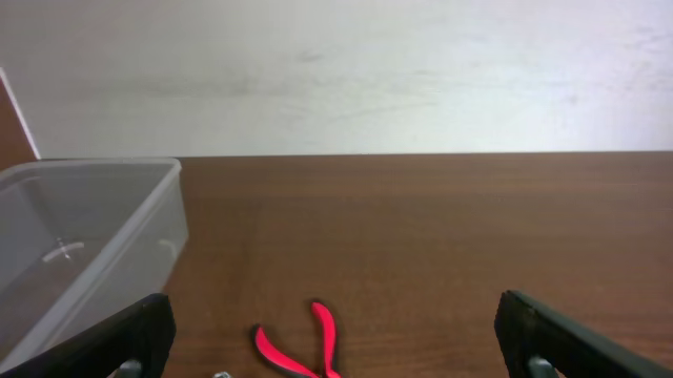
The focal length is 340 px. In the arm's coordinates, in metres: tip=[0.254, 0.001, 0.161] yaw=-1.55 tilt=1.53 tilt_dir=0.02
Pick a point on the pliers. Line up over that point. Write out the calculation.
Pliers: pixel (263, 342)
Spot straight below the gripper: below the image
Gap right in the image ≈ -0.060 m
Gap up in the image ≈ 0.112 m
Image right, in the arm's axes = (cos(yaw), sin(yaw)) = (cos(-1.55), sin(-1.55)) = (0.021, -1.000)
Image up, in the arm's axes = (-sin(yaw), cos(yaw)) = (1.000, 0.021)
Move = gap right × image right + gap up × image up = -0.060 × (0.021, -1.000) + 0.112 × (1.000, 0.021) = (0.111, 0.062) m
Goal = tip + move = (0.254, 0.001) + (0.111, 0.062) = (0.365, 0.063) m
Length of the move = √(0.111² + 0.062²) = 0.127 m
Lined up before the move (within 0.02 m)? 0.127 ≥ 0.02, so no
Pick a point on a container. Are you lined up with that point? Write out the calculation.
Container: pixel (95, 225)
Spot straight below the gripper: below the image
Gap right in the image ≈ -0.293 m
Gap up in the image ≈ 0.271 m
Image right, in the arm's axes = (cos(yaw), sin(yaw)) = (cos(-1.55), sin(-1.55)) = (0.021, -1.000)
Image up, in the arm's axes = (-sin(yaw), cos(yaw)) = (1.000, 0.021)
Move = gap right × image right + gap up × image up = -0.293 × (0.021, -1.000) + 0.271 × (1.000, 0.021) = (0.265, 0.299) m
Goal = tip + move = (0.254, 0.001) + (0.265, 0.299) = (0.519, 0.300) m
Length of the move = √(0.265² + 0.299²) = 0.400 m
Lined up (within 0.02 m)? 0.400 ≥ 0.02, so no
